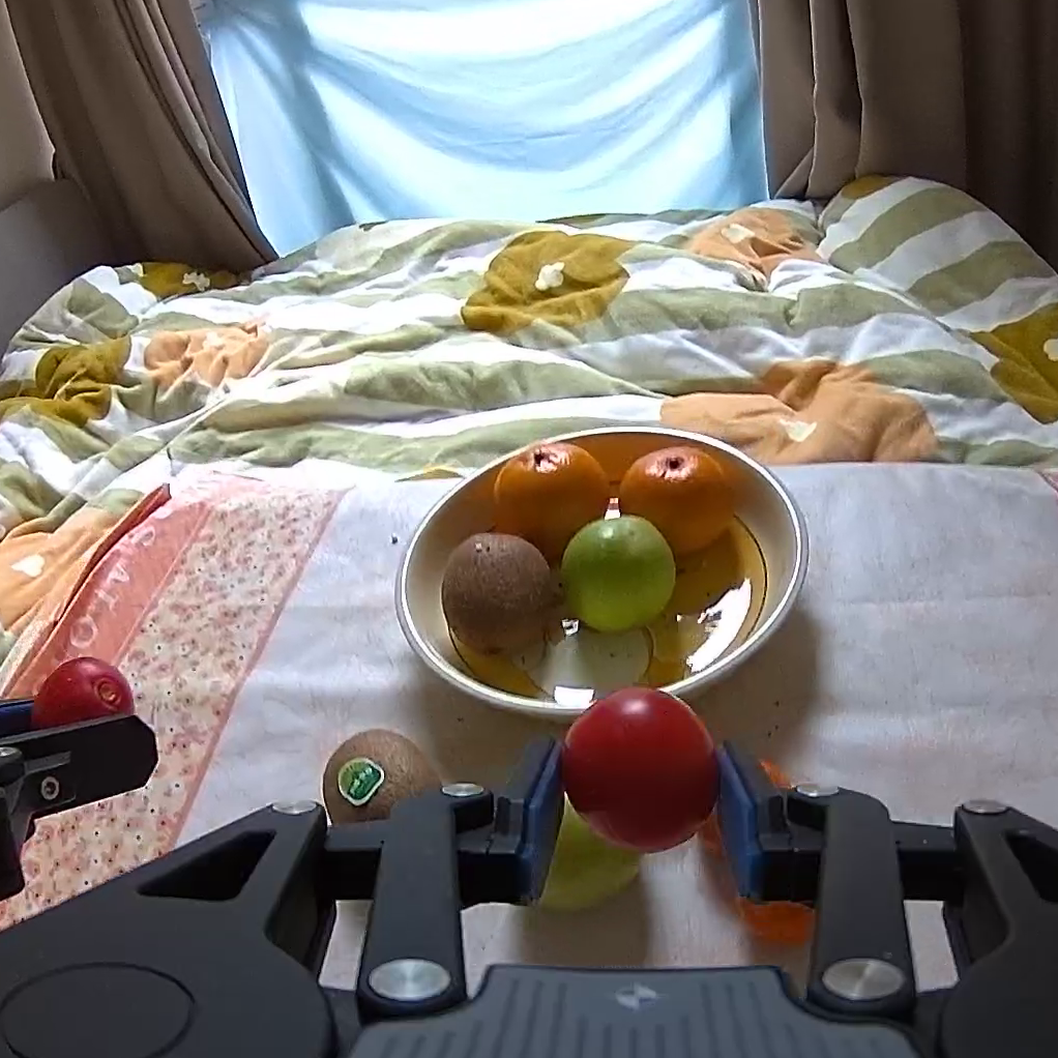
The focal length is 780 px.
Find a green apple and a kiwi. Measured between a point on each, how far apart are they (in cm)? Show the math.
Green apple: pixel (619, 565), depth ≈ 34.2 cm
Kiwi: pixel (498, 593), depth ≈ 34.4 cm
Offset in the image plane ≈ 5.6 cm
Depth offset = 34.4 − 34.2 = 0.2 cm
Total distance = √(offset in the image plane² + depth offset²) = √(5.6² + 0.2²) = 5.6 cm
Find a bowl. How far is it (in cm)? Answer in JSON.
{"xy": [734, 593], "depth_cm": 37.6}
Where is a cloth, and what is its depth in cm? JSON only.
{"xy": [545, 79], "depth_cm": 132.9}
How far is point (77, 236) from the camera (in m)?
1.271
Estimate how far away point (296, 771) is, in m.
0.333
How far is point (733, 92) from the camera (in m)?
1.319
